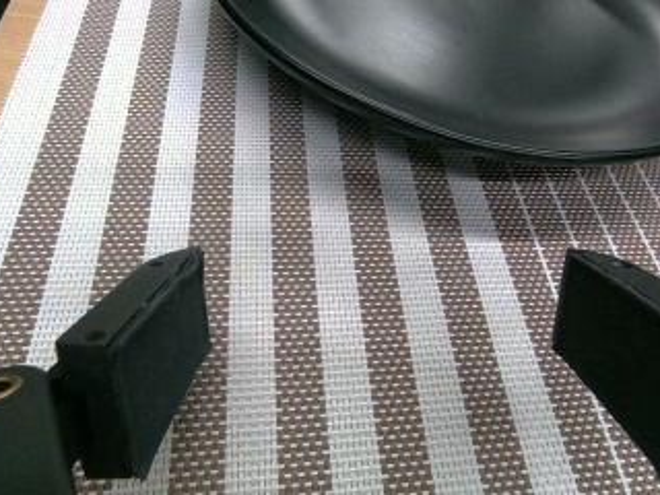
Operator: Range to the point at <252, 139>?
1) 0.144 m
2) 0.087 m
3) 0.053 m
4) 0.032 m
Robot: 1) 0.144 m
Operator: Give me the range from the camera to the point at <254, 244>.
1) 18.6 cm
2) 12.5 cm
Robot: 2) 12.5 cm
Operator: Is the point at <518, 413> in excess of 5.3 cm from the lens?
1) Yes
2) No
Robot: 1) Yes
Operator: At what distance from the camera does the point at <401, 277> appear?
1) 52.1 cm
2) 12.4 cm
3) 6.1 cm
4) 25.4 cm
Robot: 2) 12.4 cm
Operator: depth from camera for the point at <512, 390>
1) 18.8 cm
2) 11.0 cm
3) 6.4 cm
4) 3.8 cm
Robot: 2) 11.0 cm
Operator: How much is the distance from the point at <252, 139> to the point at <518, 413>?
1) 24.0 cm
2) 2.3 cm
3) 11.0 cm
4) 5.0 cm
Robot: 3) 11.0 cm
